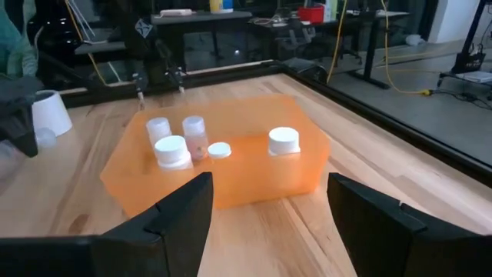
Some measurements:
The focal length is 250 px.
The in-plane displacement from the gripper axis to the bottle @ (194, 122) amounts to 3.6 inches left and 1.8 inches down.
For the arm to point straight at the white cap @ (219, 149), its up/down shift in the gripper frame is 2.2 inches down.
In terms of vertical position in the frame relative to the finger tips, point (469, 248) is further down.
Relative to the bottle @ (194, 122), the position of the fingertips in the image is lower.
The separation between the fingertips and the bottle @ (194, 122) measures 10.4 inches.
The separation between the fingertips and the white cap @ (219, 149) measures 7.3 inches.
